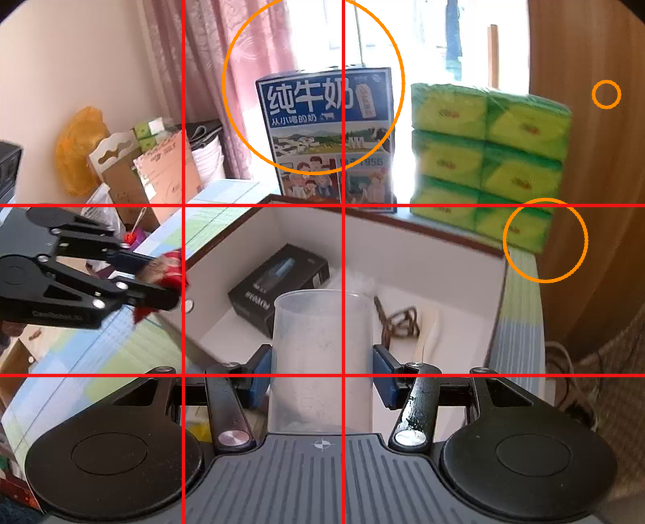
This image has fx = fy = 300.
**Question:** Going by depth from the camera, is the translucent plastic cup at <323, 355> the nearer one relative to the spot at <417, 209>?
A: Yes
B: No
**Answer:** A

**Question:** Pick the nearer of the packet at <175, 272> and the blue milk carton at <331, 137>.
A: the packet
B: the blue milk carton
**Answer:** A

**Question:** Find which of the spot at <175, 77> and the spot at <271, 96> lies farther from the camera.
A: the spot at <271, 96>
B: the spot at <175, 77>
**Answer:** B

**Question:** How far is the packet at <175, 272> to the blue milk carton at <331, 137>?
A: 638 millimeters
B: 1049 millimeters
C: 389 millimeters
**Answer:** C

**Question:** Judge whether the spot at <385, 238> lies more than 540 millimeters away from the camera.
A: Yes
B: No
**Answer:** B

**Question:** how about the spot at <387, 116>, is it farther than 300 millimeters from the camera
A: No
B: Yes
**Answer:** B

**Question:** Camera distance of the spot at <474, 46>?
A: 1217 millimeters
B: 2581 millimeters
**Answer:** A

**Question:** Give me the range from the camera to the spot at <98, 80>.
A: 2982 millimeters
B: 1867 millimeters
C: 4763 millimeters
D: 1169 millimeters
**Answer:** D

